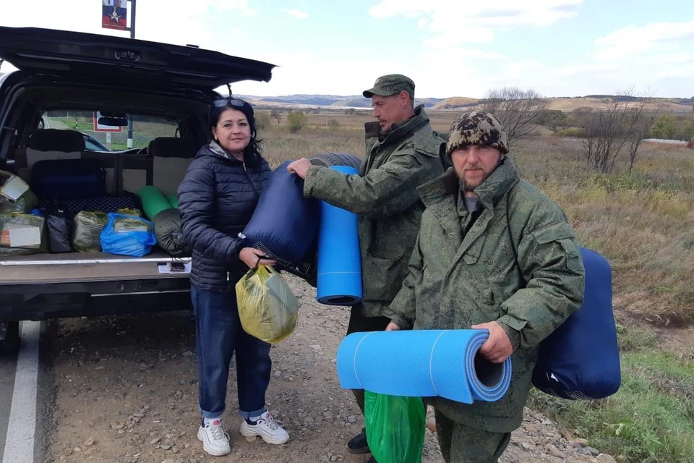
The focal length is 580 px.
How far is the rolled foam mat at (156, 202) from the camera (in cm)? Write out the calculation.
Edge pixels: (141, 187), (155, 216)
True span ≈ 26.2 cm
Apparent span = √((155 − 141)² + (216 − 187)²) = 32 px
Distance from the camera = focal length × true span ÷ apparent span = 580 × 26.2 ÷ 32 = 474.9 cm
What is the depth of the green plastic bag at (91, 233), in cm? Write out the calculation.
Edge pixels: (89, 211), (89, 252)
True span ≈ 29.5 cm
Apparent span = 252 − 211 = 41 px
Distance from the camera = focal length × true span ÷ apparent span = 580 × 29.5 ÷ 41 = 417.3 cm
